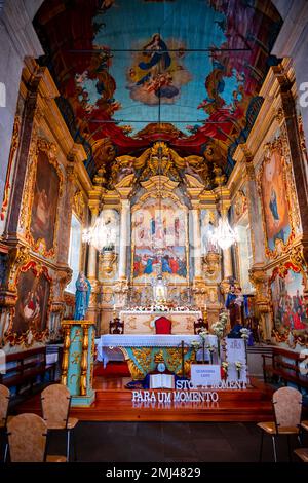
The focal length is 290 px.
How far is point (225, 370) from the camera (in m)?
5.613
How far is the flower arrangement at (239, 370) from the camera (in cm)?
555.7
